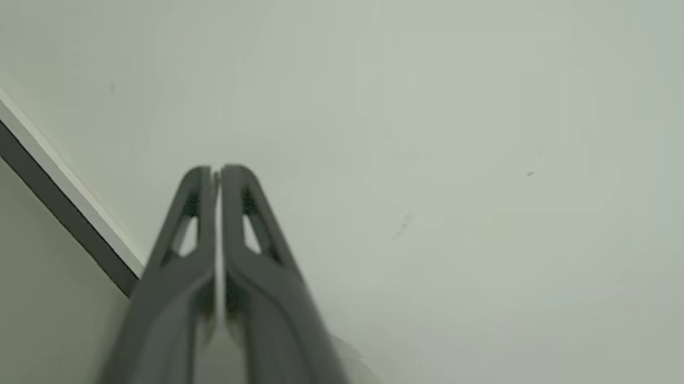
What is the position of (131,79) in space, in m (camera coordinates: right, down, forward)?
(-0.245, -0.132, 0.606)

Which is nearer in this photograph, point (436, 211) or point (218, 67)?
point (218, 67)

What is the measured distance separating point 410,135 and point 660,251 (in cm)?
39.9

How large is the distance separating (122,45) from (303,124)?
0.772 feet

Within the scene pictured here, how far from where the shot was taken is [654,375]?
1.038m

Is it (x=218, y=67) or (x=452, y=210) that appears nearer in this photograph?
(x=218, y=67)

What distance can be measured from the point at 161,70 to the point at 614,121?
0.524 meters

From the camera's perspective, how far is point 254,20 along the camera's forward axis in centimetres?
57.8

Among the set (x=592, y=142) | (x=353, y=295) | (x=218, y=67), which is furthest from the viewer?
(x=353, y=295)

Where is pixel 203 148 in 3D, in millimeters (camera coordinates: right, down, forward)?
(-174, -55, 681)

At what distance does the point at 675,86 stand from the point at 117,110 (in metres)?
0.632

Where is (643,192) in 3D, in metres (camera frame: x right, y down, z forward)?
(0.364, -0.003, 0.781)

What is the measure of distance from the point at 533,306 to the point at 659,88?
37.1 cm

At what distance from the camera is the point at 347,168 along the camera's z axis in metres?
0.719

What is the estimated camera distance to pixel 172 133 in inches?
26.02

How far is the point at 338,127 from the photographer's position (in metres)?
0.679

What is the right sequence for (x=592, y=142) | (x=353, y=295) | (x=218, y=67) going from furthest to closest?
(x=353, y=295), (x=592, y=142), (x=218, y=67)

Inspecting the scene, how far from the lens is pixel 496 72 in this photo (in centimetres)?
65.2

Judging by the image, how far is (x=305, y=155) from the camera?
70.2 centimetres

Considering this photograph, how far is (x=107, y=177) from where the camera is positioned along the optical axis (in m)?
0.698

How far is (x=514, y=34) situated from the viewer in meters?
0.623

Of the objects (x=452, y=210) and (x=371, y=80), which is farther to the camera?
(x=452, y=210)

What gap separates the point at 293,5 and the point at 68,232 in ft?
1.521
